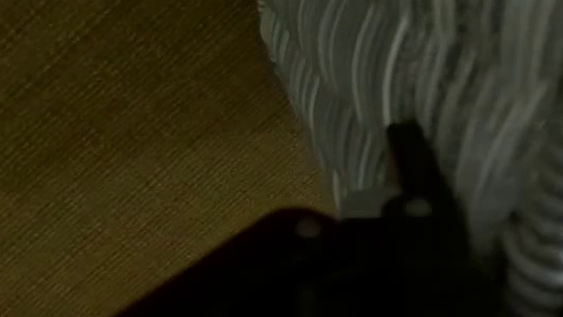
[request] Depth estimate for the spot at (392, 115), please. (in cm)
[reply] Roughly 16.7 cm.
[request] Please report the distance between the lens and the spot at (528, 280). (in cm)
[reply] About 11.4 cm.
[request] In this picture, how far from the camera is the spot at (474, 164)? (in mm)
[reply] About 131 mm from the camera.
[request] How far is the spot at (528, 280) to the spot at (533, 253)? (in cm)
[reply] The distance is about 0.4 cm.
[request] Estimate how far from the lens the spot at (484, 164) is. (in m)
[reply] The camera is 0.128 m from the spot at (484, 164).
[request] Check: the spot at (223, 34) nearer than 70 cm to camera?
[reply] yes
